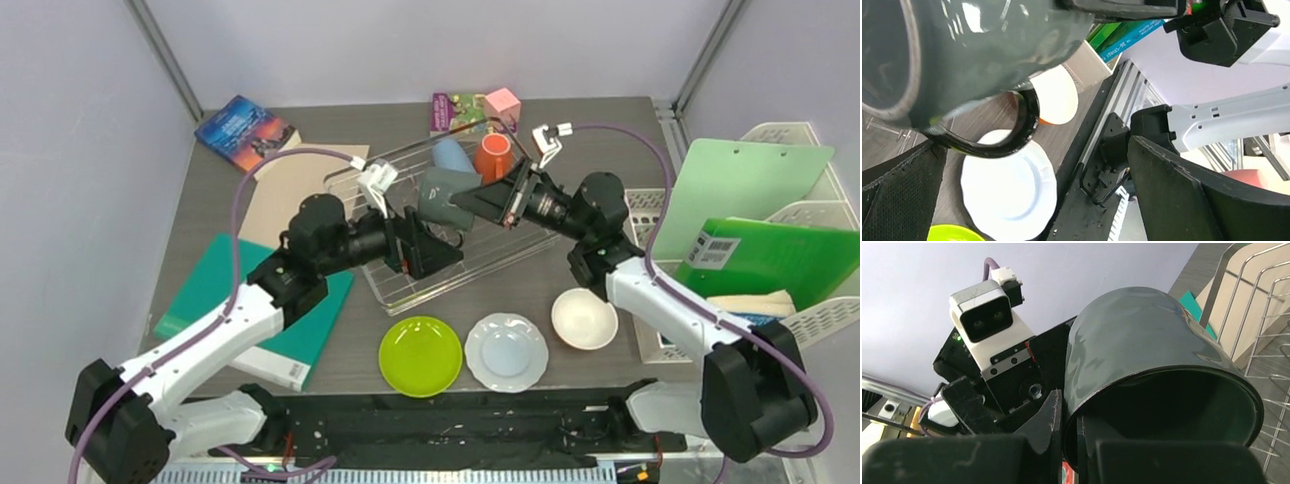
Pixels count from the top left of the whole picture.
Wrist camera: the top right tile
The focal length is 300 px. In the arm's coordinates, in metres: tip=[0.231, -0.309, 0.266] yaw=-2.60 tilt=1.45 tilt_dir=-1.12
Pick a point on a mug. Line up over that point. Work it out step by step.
Mug: pixel (955, 10)
Spot straight below the gripper: (903, 214)
Offset right in the image ~ -0.067 m (measured parallel to the ground, though from here the point appears right of the landing spot)
Offset up in the image ~ -0.001 m
Image right, in the arm's axes = (cos(yaw), sin(yaw)) = (cos(-2.60), sin(-2.60)) = (-0.857, -0.516)
Image up, in the arm's axes = (-sin(yaw), cos(yaw)) = (0.516, -0.857)
Move = offset right * image right + offset up * image up = -0.067 * (-0.857, -0.516) + (-0.001) * (0.516, -0.857) = (0.057, 0.035) m
Target = tip + move = (0.231, -0.309) + (0.057, 0.035) = (0.288, -0.274) m
Length of the move = sqrt(0.057**2 + 0.035**2) = 0.067 m
Lined up to begin with (within 0.02 m)? 0.067 >= 0.02, so no
